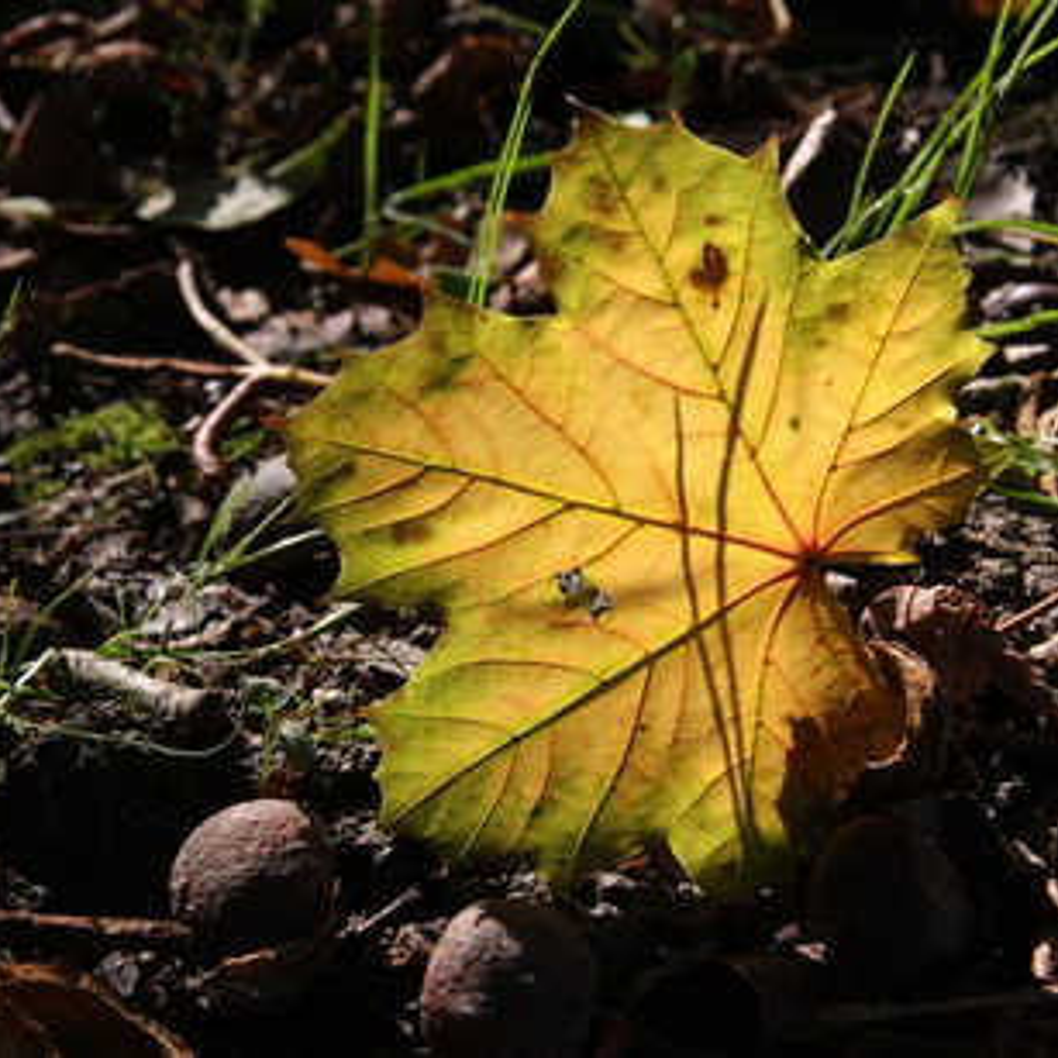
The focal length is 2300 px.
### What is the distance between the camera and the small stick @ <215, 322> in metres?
0.429 m.

